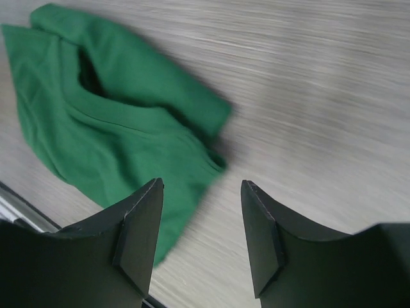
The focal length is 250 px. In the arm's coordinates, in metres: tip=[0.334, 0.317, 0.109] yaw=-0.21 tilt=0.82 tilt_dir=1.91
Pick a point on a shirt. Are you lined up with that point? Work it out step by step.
Shirt: at (170, 202)
Spot straight below the gripper: (252, 155)
Error right in the picture ≈ -0.069 m
Error up in the picture ≈ -0.047 m
Picture right, in the arm's axes = (cos(yaw), sin(yaw)) = (cos(-0.21), sin(-0.21)) = (0.978, -0.208)
Picture up, in the arm's axes = (-sin(yaw), cos(yaw)) = (0.208, 0.978)
Move = error right × picture right + error up × picture up = -0.069 × (0.978, -0.208) + (-0.047) × (0.208, 0.978) = (-0.077, -0.032) m
Target = tip + move = (0.334, 0.317) + (-0.077, -0.032) = (0.257, 0.285) m
Distance to move = √((-0.077)² + (-0.032)²) = 0.083 m
Lined up (within 0.02 m)? 0.083 ≥ 0.02, so no
